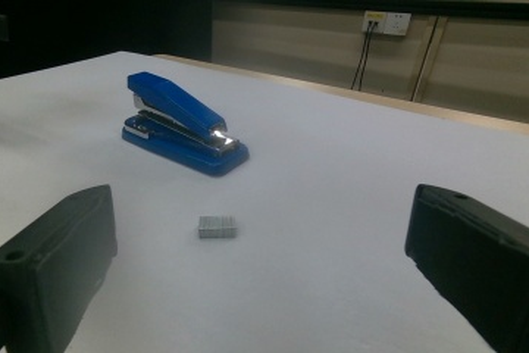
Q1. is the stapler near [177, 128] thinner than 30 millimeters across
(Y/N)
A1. N.

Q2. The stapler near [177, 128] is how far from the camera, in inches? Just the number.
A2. 11.4

